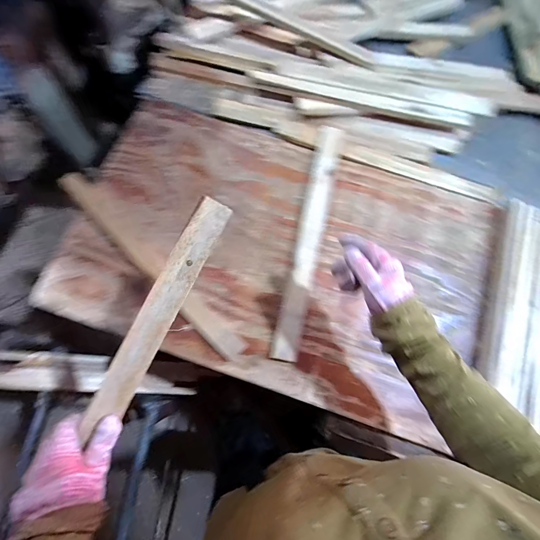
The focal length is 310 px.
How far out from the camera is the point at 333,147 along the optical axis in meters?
0.671

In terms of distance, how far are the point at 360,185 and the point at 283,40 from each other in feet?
1.339

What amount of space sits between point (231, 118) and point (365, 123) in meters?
0.300

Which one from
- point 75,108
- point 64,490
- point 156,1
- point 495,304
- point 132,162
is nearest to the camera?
point 64,490

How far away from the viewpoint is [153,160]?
671mm

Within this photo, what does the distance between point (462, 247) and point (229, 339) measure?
1.631 ft

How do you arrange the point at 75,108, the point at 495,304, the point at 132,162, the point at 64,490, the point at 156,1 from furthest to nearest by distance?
the point at 75,108
the point at 156,1
the point at 132,162
the point at 495,304
the point at 64,490

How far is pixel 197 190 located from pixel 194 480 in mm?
1052

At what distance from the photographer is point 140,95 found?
0.747 meters

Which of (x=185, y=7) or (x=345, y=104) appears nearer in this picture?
(x=345, y=104)

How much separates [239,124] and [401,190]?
0.387 metres

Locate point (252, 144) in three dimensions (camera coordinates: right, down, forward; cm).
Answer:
(-3.9, -27.7, 68.7)

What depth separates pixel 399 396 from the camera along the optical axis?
0.542 metres

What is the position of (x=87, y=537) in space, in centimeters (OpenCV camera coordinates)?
(-18.0, 26.4, 30.6)

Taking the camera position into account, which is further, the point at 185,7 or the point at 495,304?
the point at 185,7

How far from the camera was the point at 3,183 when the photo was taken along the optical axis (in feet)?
2.686

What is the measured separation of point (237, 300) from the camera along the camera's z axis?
59.3 cm

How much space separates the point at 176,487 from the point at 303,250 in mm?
1037

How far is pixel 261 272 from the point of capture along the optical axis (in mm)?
604

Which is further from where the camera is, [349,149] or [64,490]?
[349,149]

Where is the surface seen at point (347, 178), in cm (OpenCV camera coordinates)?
(16.8, -19.8, 67.6)

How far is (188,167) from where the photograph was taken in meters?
0.670

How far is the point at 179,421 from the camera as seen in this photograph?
1171mm
